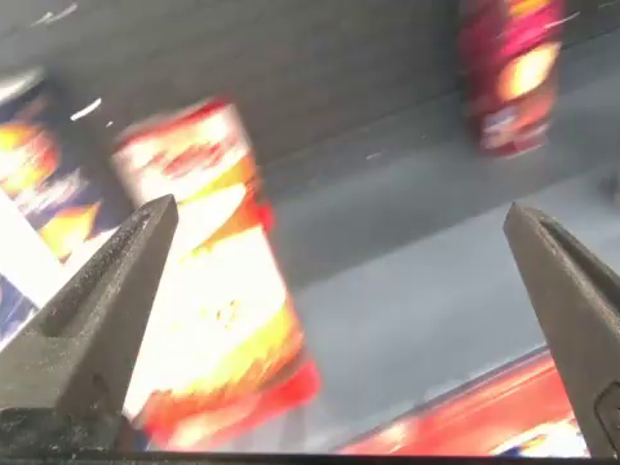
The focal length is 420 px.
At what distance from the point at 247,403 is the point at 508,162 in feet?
1.20

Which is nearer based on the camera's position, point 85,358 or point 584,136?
point 85,358

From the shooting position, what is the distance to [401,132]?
48.7 cm

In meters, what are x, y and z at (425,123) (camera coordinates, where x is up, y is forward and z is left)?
(0.126, 0.491, -0.134)

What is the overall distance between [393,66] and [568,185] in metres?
0.21

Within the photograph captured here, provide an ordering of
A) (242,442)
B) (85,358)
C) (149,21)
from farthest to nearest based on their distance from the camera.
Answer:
(149,21)
(242,442)
(85,358)

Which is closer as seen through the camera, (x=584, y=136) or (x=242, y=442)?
(x=242, y=442)

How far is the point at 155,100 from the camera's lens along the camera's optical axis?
0.40 m

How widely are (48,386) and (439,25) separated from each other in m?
0.48

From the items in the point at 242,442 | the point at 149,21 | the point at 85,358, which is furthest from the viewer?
the point at 149,21

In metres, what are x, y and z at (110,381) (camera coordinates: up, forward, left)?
(-0.029, 0.080, 0.038)

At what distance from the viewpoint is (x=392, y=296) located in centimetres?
32.8

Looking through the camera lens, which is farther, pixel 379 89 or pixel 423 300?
pixel 379 89

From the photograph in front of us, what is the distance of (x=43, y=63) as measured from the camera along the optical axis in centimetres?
35.4

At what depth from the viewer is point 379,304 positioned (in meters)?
0.32

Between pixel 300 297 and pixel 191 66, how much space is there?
0.773ft

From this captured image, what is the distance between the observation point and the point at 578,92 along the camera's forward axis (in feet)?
1.76

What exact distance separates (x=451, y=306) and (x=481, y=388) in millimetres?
65

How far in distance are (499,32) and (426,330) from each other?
0.28 meters

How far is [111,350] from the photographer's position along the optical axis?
0.08 metres

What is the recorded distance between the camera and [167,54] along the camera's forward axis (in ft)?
1.25

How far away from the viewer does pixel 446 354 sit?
27.7 cm

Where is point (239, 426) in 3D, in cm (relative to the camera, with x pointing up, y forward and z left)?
(-11.9, 25.4, 4.3)
